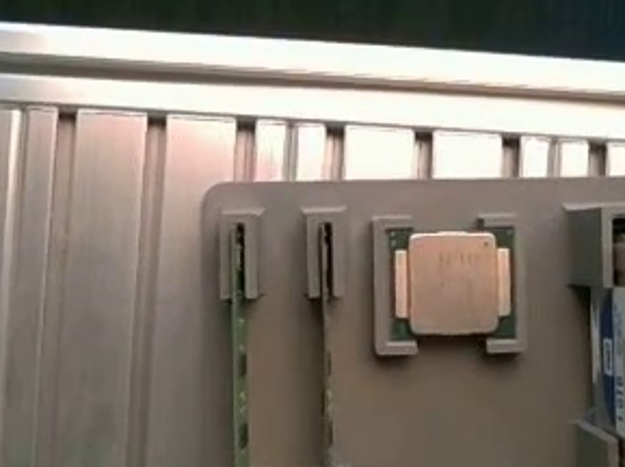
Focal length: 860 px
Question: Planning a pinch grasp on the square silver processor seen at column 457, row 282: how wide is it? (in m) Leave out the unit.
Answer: 0.047

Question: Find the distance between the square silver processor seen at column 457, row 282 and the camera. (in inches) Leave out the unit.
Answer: 14.2

